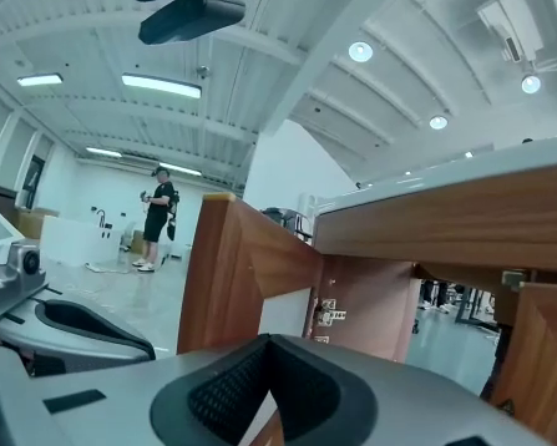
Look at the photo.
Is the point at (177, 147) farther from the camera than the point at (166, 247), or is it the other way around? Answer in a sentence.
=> As for the point at (177, 147) and the point at (166, 247), the farther away is the point at (166, 247).
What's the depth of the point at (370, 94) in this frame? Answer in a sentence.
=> Seen from the camera, the point at (370, 94) lies at a depth of 18.5 ft.
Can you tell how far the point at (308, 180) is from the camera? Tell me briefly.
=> The depth of the point at (308, 180) is 14.5 ft.
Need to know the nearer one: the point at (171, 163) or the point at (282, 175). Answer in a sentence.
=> Of the point at (171, 163) and the point at (282, 175), the shallower in depth is the point at (282, 175).
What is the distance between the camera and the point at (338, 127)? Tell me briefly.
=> The point at (338, 127) is at a depth of 24.8 ft.
